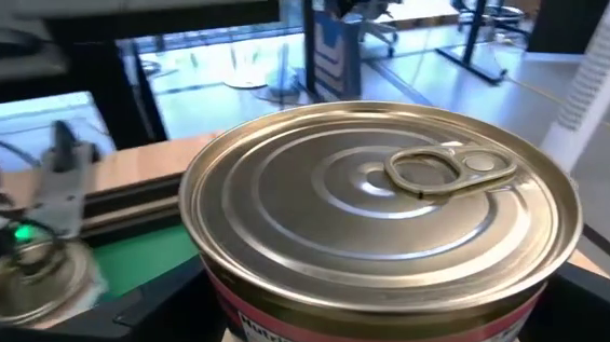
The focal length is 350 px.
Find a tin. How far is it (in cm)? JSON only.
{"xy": [382, 217], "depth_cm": 7.5}
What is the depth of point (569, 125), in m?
1.553
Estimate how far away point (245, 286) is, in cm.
6.1
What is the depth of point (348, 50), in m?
2.286
